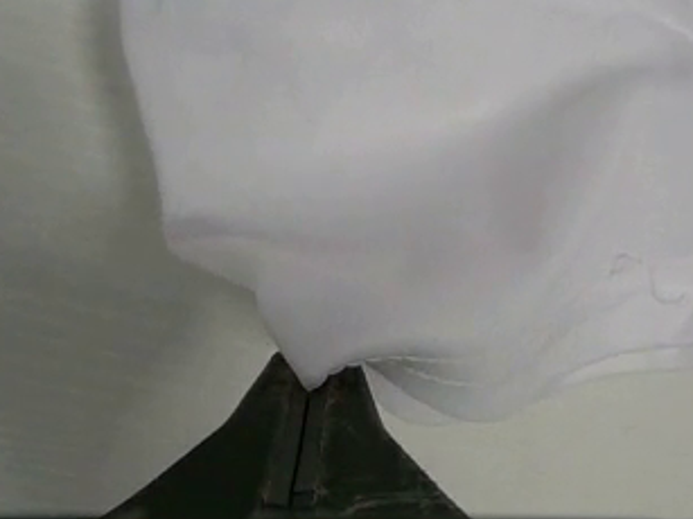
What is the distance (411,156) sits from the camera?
184mm

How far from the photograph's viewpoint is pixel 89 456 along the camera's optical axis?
0.659ft

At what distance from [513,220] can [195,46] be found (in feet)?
0.246

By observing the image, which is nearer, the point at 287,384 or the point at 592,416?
the point at 287,384

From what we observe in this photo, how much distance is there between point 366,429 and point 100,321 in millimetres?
100

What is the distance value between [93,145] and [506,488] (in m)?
0.140

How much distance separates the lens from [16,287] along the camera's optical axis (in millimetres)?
182

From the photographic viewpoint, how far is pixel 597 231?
0.195 metres

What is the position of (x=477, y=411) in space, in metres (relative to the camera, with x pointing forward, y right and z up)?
(0.220, 0.033, -0.038)

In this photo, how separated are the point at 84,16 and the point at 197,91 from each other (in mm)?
25

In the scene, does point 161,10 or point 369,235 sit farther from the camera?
point 369,235

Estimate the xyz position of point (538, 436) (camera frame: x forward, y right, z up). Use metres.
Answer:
(0.233, 0.051, -0.047)

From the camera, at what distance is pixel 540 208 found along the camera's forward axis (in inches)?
7.49

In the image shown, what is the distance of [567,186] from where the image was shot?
191 mm

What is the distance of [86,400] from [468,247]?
90 mm

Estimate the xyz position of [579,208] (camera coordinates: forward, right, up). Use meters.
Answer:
(0.192, 0.050, 0.011)

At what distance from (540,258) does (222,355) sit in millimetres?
74

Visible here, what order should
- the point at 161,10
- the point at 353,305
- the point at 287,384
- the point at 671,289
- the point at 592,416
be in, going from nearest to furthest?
1. the point at 287,384
2. the point at 161,10
3. the point at 353,305
4. the point at 671,289
5. the point at 592,416

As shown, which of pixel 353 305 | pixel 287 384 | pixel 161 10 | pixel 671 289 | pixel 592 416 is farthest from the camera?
pixel 592 416

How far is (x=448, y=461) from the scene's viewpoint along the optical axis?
0.228 metres

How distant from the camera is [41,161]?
0.569ft

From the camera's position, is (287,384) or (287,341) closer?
(287,384)

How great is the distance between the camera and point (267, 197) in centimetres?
17.8
